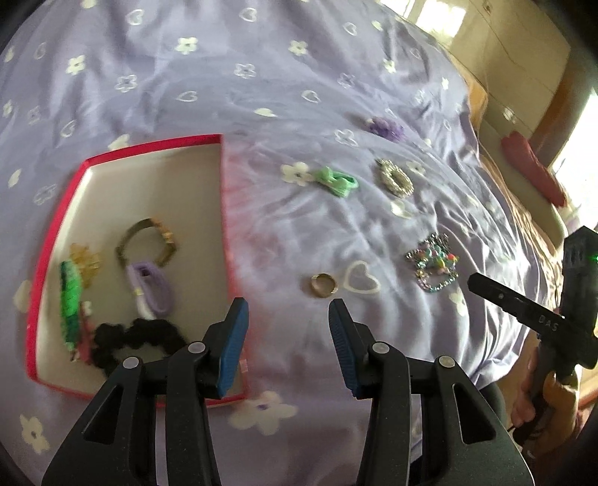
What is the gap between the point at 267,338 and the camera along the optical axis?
16.7 centimetres

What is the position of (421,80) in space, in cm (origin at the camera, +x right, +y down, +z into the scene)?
(38.8, -48.1, 45.7)

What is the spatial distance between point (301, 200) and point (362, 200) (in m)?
0.083

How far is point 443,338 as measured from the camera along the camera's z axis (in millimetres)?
181

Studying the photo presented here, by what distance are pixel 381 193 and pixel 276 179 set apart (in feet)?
0.484

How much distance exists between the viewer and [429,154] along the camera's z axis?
0.437 metres

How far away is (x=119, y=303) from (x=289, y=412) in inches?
6.44

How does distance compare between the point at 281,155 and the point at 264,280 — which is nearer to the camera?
the point at 264,280

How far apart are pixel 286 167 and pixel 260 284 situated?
6.38 inches

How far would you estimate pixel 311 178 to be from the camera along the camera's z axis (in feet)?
0.920

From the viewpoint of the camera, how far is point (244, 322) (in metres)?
0.105

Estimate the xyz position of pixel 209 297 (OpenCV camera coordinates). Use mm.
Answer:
(-64, 41, 176)

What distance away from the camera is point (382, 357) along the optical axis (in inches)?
2.79

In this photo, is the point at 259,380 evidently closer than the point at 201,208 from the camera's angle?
Yes

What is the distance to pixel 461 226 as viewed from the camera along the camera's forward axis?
29.6 cm

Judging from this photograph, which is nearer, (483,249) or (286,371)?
(286,371)

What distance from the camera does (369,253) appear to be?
23.6cm

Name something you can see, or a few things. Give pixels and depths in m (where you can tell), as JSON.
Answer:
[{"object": "gold bangle", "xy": [149, 239]}, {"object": "green hair tie", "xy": [336, 181]}, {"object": "beaded bracelet", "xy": [435, 267]}, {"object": "red-rimmed box", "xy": [56, 224]}, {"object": "gold ring", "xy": [323, 285]}, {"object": "purple scrunchie", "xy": [385, 126], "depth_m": 0.387}]
